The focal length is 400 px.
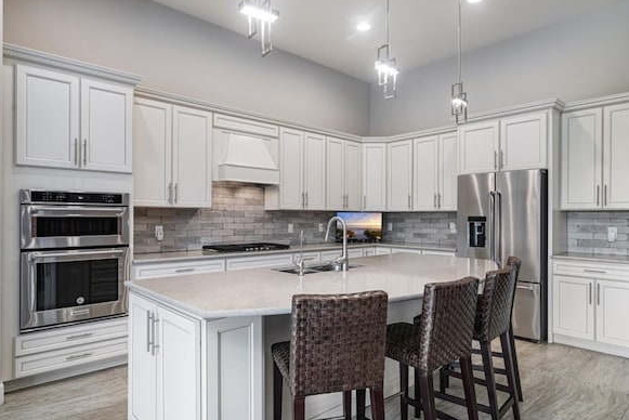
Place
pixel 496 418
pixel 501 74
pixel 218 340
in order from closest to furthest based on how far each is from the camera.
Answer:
pixel 218 340 → pixel 496 418 → pixel 501 74

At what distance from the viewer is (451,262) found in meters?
3.23

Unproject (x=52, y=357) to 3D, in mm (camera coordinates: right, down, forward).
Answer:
(-1983, 1119, 3050)

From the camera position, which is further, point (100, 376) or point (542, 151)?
point (542, 151)

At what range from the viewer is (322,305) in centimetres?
153

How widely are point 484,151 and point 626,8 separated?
77.8 inches

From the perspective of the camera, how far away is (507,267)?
7.87ft

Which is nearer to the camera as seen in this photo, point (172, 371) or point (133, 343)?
point (172, 371)

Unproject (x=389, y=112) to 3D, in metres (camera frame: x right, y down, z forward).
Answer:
(1.20, -1.57, 6.33)

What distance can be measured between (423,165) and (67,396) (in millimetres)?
4500

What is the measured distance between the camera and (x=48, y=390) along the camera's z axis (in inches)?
117

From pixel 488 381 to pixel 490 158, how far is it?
2922 mm

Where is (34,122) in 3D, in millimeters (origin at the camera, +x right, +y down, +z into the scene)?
(-2077, -646, 2990)

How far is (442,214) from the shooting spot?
5503mm

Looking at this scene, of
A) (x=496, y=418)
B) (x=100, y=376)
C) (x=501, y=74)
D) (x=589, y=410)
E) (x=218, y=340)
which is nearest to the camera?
(x=218, y=340)

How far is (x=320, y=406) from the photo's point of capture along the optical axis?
7.52 feet

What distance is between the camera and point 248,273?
2648mm

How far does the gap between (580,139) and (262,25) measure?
11.9 ft

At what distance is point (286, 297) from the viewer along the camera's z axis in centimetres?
185

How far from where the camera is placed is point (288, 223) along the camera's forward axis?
212 inches

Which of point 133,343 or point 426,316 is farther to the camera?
point 133,343

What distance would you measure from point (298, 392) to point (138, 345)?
3.63ft

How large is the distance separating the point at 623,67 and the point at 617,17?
1.75 ft
